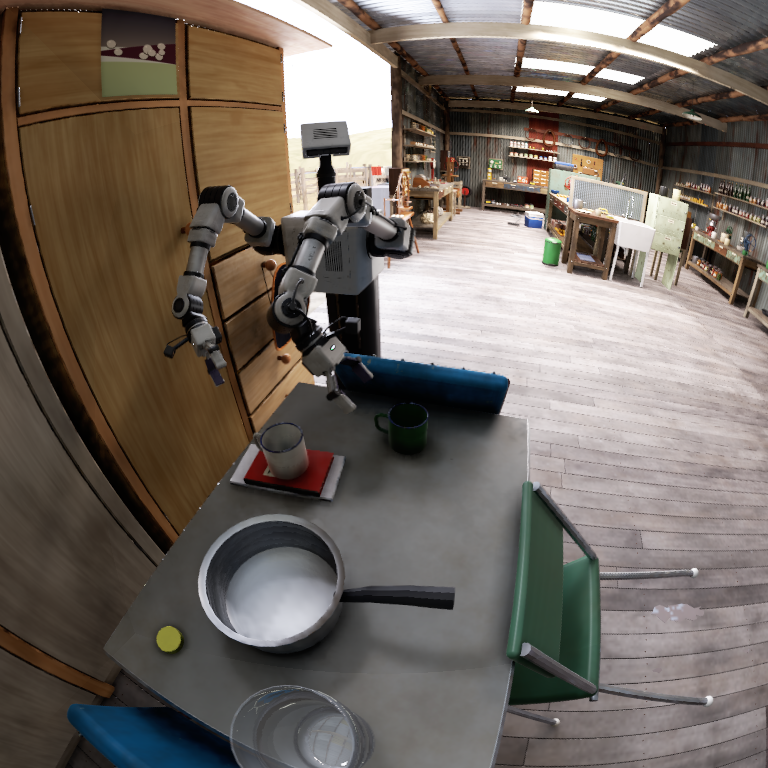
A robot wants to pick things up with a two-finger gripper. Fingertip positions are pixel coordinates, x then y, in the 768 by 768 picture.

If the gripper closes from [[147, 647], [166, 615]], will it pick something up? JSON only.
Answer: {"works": false, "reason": "slips"}

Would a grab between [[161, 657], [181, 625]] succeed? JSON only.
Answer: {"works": true}

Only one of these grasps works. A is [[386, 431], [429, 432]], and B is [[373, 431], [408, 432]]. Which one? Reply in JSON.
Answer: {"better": "A", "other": "slips"}

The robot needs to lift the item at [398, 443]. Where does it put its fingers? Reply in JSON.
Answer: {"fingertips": [[385, 431], [428, 435]]}

